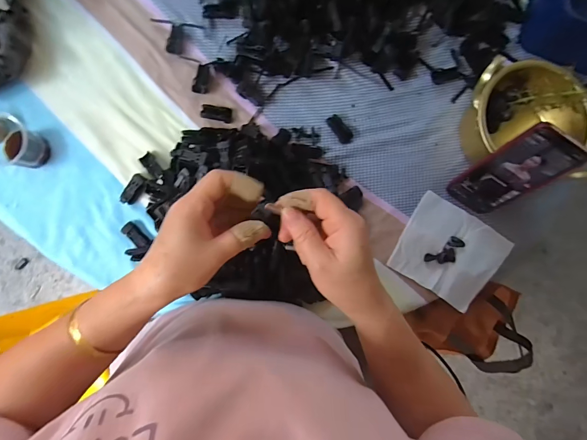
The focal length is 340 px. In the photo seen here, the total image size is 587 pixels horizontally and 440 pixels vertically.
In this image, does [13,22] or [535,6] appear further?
[535,6]

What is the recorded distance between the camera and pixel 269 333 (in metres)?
0.32

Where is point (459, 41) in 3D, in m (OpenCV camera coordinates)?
(0.270, -0.292, 0.570)

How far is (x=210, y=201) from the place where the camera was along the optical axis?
26.3 centimetres

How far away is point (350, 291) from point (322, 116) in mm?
349

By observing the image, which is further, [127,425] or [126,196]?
[126,196]

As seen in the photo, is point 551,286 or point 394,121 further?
point 551,286

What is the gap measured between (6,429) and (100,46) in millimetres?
503

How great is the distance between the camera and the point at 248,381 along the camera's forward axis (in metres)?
0.22

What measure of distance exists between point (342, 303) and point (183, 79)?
42.4 cm

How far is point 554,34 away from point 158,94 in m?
0.63

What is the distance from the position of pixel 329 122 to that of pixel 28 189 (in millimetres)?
467

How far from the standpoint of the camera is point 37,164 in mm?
462

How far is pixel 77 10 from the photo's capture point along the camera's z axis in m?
0.50

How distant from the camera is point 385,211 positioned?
53.9 centimetres

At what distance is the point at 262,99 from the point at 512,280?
146.7 cm

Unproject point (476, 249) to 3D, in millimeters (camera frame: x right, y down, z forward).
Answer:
(288, 47, 553)

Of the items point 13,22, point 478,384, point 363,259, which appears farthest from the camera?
point 478,384

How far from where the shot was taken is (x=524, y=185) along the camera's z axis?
48.9cm

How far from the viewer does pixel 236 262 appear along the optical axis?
0.43 metres

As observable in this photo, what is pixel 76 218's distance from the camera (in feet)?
1.59

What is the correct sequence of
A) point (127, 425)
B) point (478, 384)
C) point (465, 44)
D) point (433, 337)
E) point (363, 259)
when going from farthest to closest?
point (478, 384) → point (433, 337) → point (465, 44) → point (363, 259) → point (127, 425)

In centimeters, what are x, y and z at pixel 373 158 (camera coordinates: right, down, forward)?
(12.6, -9.7, 54.7)
